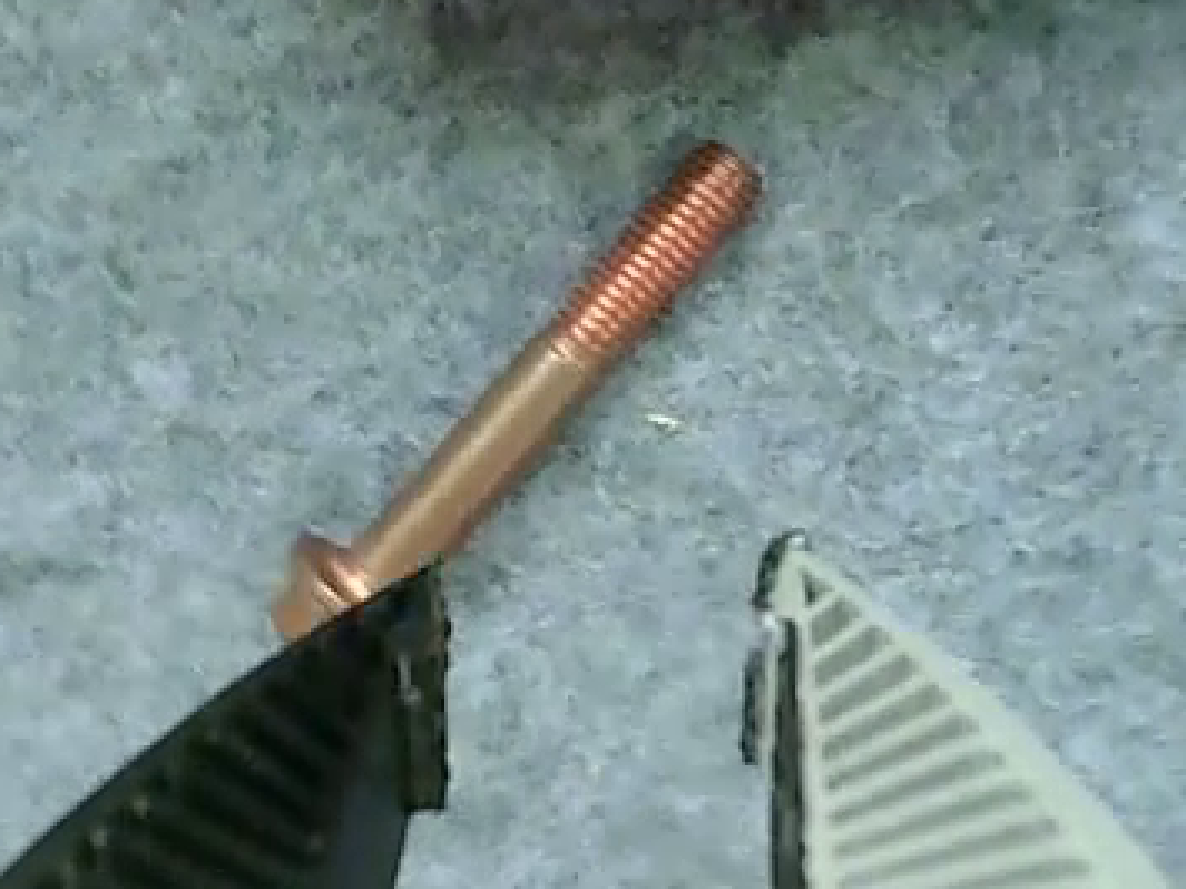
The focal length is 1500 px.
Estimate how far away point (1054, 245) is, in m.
0.175
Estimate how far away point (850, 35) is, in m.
0.172
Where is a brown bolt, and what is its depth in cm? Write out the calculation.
Location: (492, 449)
Endpoints: (286, 632), (755, 171)
Apparent span = √((755 − 286)² + (632 − 171)²) = 658 px
Real span ≈ 7.8 cm
Distance from the camera = focal length × real span ÷ apparent span = 1500 × 7.8 ÷ 658 = 17.8 cm
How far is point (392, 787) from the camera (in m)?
0.119
